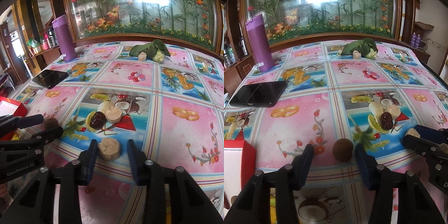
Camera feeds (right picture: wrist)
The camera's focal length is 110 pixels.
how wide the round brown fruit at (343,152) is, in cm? I'd say 2.3 cm.
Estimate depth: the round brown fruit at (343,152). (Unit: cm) The depth is 11.6 cm.
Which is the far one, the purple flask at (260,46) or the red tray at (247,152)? That's the purple flask.
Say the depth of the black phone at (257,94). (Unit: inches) The camera is 7.4 in from the black phone at (257,94).
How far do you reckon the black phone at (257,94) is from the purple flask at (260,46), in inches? I get 7.8 in.
